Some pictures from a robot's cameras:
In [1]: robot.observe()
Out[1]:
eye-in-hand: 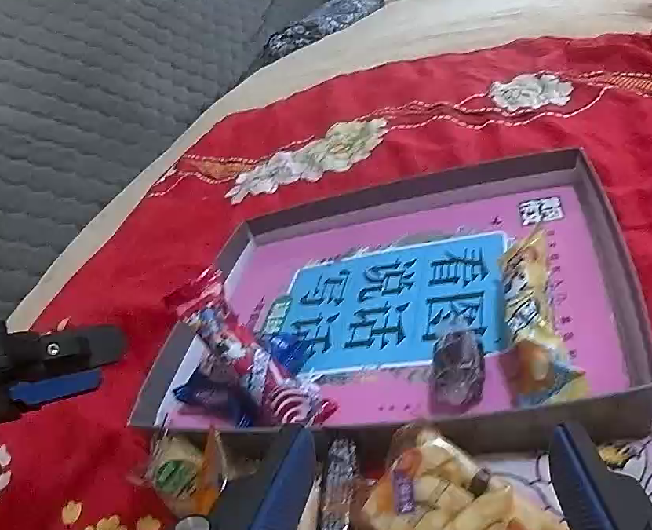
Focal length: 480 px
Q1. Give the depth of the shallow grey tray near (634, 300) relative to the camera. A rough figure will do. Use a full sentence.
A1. The z-distance from the camera to the shallow grey tray near (634, 300) is 20cm.

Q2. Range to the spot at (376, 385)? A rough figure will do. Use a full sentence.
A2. The camera depth at the spot at (376, 385) is 26cm.

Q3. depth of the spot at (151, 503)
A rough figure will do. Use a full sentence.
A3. From the viewpoint of this photo, the spot at (151, 503) is 26cm away.

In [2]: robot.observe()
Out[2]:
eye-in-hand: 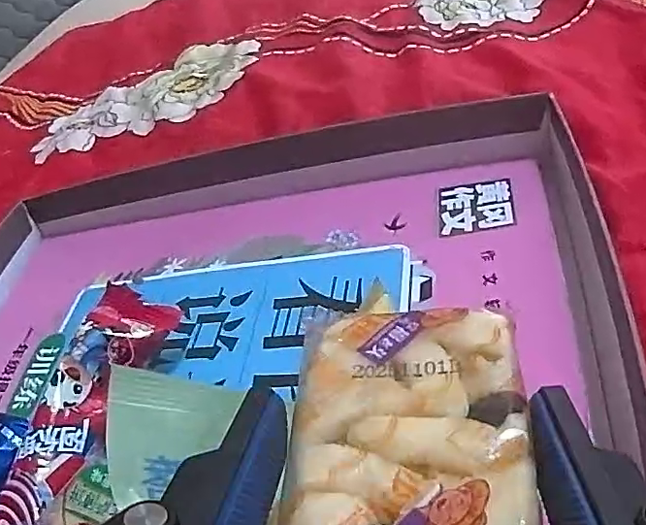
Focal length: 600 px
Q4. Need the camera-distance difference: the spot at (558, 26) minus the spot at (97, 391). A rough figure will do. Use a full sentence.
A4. Along the optical axis, the spot at (558, 26) is offset behind the spot at (97, 391) by 13cm.

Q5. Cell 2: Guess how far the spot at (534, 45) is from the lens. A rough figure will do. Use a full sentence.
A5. The camera depth at the spot at (534, 45) is 32cm.

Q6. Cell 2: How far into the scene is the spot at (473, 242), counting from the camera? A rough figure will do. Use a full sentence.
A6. The estimated depth of the spot at (473, 242) from the camera is 23cm.

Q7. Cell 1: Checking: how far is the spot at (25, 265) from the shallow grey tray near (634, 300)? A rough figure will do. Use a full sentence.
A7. Taking depth into account, the spot at (25, 265) and the shallow grey tray near (634, 300) are 81cm apart.

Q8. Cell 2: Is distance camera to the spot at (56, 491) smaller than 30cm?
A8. yes

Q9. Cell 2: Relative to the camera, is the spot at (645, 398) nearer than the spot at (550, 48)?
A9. yes

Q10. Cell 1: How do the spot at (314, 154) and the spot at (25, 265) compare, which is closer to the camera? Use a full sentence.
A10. Between the spot at (314, 154) and the spot at (25, 265), the one closer to the camera is the spot at (314, 154).

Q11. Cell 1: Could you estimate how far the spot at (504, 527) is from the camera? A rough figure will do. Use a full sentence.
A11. The distance from the camera to the spot at (504, 527) is 15cm.

